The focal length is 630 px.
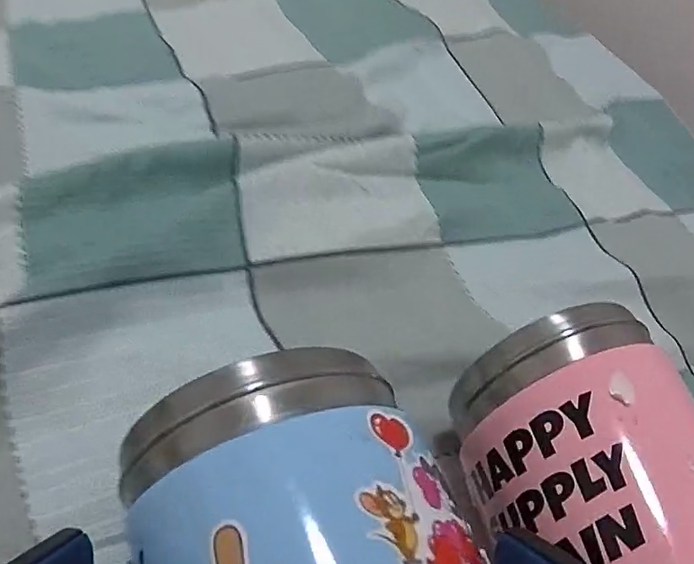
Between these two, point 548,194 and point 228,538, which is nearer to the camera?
point 228,538

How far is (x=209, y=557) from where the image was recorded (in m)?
0.11

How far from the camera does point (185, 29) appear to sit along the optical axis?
0.39 meters

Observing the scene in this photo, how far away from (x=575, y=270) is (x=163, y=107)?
22.7 cm

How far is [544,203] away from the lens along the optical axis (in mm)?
338

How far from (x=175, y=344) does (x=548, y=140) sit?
0.890 feet

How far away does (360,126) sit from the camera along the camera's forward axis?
1.117 feet

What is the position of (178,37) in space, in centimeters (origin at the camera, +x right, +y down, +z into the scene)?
(-10.5, -16.1, 37.8)

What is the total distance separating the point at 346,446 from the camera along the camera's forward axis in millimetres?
126

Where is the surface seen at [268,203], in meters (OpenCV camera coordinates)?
(-0.033, -0.034, 0.267)

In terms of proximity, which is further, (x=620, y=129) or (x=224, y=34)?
(x=620, y=129)

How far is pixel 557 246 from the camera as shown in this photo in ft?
1.04

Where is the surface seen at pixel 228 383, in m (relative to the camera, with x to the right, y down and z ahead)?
(-0.026, 0.022, 0.134)

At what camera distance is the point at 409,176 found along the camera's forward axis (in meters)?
0.31

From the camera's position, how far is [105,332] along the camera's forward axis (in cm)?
20.9

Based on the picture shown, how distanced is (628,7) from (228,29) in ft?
4.44

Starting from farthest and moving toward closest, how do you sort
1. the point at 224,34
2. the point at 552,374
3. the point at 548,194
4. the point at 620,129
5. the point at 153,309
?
the point at 620,129, the point at 224,34, the point at 548,194, the point at 153,309, the point at 552,374

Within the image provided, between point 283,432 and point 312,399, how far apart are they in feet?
0.04

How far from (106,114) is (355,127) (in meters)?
0.13

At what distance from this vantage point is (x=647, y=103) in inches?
18.39

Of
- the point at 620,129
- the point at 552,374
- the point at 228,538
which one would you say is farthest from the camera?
the point at 620,129

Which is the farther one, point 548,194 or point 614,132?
point 614,132

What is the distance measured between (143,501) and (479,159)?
267 millimetres
